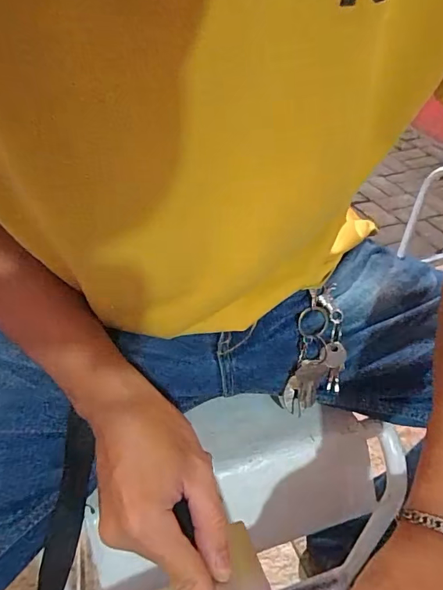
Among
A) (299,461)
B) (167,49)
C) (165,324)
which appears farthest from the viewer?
(299,461)

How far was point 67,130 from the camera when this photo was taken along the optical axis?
21.1 cm

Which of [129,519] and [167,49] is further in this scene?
[129,519]

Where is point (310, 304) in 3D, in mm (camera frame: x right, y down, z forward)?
(79, 9, 389)

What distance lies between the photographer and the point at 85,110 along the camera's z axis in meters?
0.205

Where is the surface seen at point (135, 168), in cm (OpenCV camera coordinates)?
(-4.4, -6.5, 22.2)

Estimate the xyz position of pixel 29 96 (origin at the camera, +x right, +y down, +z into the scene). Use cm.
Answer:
(-8.8, -9.1, 20.1)

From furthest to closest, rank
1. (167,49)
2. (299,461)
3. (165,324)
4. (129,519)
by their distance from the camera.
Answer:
(299,461) → (165,324) → (129,519) → (167,49)

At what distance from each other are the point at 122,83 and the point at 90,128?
2.8 centimetres

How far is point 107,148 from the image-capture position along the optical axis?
0.217m

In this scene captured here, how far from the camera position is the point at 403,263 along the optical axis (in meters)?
0.442

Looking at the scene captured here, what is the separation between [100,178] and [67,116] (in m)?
0.033

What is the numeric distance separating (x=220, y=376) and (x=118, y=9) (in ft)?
0.963

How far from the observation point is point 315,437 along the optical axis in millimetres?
419

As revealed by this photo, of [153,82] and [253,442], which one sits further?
[253,442]

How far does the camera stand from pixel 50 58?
190mm

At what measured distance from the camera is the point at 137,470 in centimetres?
25.3

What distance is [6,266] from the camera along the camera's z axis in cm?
31.0

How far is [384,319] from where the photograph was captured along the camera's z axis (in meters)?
0.417

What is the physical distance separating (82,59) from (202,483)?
0.792 feet

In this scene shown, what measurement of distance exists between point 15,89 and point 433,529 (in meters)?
0.322

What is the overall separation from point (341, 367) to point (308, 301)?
7.2cm
